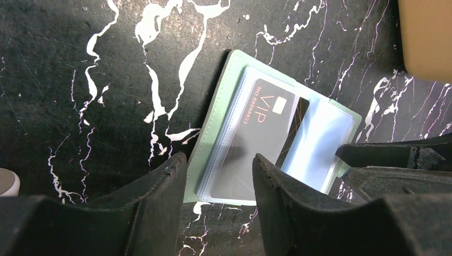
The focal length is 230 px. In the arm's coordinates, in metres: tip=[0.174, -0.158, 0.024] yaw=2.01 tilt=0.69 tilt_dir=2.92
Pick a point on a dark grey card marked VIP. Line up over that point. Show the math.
Dark grey card marked VIP: pixel (267, 114)
Where the gripper would land: (214, 154)
Gap right in the image ≈ 0.040 m
Gap up in the image ≈ 0.023 m
Image right, in the arm's axes = (cos(yaw), sin(yaw)) = (cos(2.01), sin(2.01)) = (-0.425, 0.905)
Image up, in the arm's axes = (-sin(yaw), cos(yaw)) = (-0.905, -0.425)
Move = gap right × image right + gap up × image up = 0.040 × (-0.425, 0.905) + 0.023 × (-0.905, -0.425) = (-0.038, 0.026) m
Goal = tip + move = (0.174, -0.158) + (-0.038, 0.026) = (0.136, -0.132) m
Distance to move = √((-0.038)² + 0.026²) = 0.046 m
Lined up already (within 0.02 m)? 0.046 ≥ 0.02, so no
